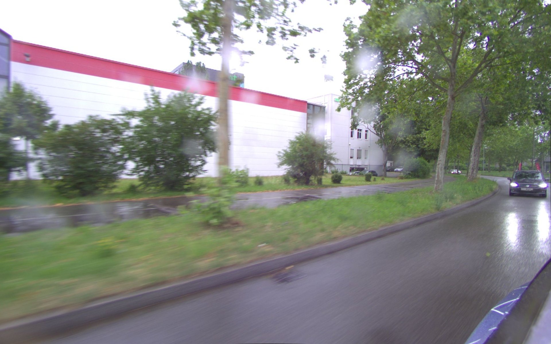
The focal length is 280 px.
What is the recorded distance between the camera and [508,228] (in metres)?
7.43

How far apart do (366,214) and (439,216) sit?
308 centimetres

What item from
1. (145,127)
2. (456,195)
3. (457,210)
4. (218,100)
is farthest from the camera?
(456,195)

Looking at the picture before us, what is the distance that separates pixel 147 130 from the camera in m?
11.6

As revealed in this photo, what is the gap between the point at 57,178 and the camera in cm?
977

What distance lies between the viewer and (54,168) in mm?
9890

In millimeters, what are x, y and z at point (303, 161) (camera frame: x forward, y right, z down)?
(18293, 2014, -422)

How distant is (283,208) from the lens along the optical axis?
30.7 feet

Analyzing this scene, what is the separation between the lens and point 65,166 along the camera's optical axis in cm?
998

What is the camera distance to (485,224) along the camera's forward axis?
26.5 feet

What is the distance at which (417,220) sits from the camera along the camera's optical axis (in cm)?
827

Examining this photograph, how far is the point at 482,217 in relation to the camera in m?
9.42

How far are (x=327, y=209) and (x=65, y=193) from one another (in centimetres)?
908

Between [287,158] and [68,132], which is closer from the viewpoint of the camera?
[68,132]

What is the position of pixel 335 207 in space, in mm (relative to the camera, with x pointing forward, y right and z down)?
(9359, 2081, 1245)

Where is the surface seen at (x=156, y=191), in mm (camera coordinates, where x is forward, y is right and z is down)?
(12187, -4936, 960)

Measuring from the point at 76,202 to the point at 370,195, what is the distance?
12.2 metres

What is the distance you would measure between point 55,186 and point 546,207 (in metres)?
19.3

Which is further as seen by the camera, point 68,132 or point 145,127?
point 145,127

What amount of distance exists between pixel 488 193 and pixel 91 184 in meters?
20.8

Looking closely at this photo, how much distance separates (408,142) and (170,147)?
1957 inches

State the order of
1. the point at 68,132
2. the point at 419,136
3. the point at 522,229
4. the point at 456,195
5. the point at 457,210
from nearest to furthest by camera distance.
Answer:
the point at 522,229 < the point at 68,132 < the point at 457,210 < the point at 456,195 < the point at 419,136

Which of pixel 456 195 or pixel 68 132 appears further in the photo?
pixel 456 195
